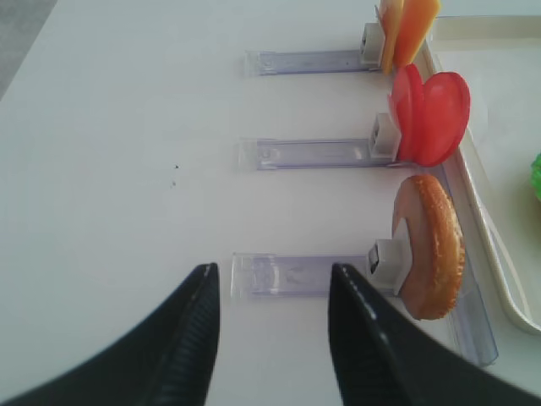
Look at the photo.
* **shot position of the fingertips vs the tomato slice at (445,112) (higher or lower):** lower
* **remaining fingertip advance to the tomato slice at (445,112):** 22.8 cm
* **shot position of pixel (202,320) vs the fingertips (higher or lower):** lower
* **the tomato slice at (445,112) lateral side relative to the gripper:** right
